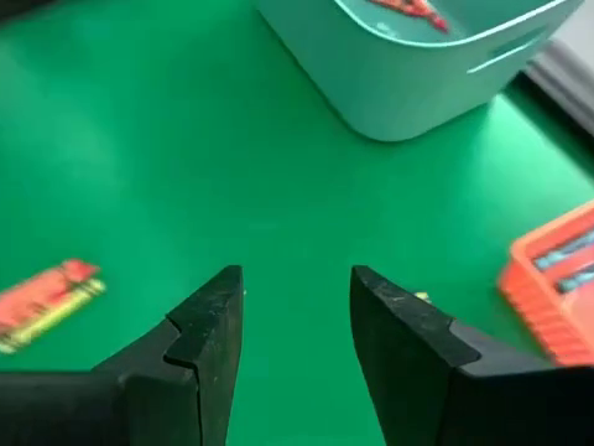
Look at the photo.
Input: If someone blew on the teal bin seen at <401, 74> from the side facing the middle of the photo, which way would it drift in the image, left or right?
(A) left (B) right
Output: (B) right
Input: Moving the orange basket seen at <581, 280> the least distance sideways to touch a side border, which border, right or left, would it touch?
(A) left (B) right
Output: (B) right
